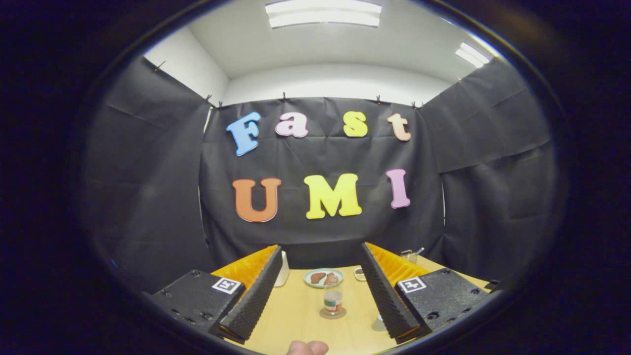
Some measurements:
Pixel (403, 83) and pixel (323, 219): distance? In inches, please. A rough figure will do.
87
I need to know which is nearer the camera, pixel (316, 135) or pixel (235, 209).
pixel (235, 209)
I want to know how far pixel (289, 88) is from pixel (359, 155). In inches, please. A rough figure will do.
52
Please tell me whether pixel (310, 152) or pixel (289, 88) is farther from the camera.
pixel (289, 88)
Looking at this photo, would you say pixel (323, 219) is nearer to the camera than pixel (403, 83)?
Yes.
